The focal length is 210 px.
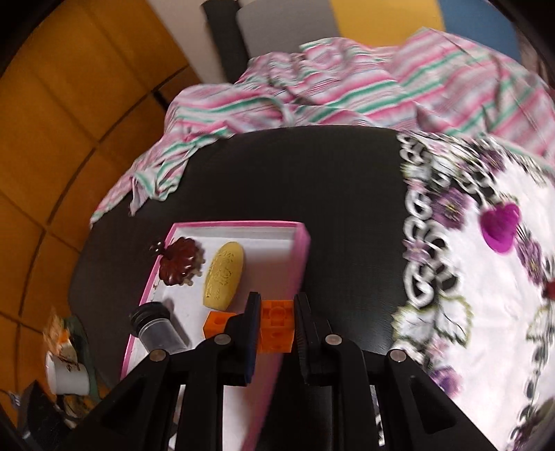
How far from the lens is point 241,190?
0.298 meters

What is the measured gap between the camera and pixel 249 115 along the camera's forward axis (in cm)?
42.5

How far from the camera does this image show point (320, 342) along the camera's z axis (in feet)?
0.256

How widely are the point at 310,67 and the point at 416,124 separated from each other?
31.1cm

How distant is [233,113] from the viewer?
43.3 cm

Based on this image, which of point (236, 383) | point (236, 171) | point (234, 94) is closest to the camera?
point (236, 383)

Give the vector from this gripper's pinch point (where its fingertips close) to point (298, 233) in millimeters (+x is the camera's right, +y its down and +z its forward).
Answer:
(19, -44, 61)

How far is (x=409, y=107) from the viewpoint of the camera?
1.073 ft

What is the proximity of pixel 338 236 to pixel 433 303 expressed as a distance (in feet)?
0.380

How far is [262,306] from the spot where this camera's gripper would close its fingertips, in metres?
0.015

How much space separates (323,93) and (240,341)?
1.688 feet

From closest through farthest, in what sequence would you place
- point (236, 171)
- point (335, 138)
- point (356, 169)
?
point (356, 169), point (335, 138), point (236, 171)

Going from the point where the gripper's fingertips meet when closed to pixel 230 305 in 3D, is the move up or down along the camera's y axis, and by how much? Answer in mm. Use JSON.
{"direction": "down", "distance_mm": 29}

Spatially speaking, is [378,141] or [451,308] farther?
[378,141]

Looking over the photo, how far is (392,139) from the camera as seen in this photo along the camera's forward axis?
24.7 cm

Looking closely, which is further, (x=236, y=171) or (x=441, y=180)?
(x=236, y=171)

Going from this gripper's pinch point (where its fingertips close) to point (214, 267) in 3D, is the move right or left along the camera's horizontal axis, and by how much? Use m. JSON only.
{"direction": "left", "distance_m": 0.063}

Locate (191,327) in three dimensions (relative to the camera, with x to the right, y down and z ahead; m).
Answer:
(-0.095, 0.097, 0.216)

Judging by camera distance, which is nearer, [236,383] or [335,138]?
[236,383]

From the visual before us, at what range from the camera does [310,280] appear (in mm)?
199

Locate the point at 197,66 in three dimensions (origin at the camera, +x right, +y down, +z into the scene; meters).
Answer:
(-0.474, -1.062, 0.900)

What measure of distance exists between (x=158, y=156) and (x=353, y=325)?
0.537m

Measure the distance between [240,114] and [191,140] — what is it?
12.8 cm

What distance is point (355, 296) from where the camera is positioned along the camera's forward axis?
0.176 meters

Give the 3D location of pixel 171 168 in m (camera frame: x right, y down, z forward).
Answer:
(-0.216, -0.152, 0.386)

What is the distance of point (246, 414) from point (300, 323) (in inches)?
5.58

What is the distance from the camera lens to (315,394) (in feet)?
0.477
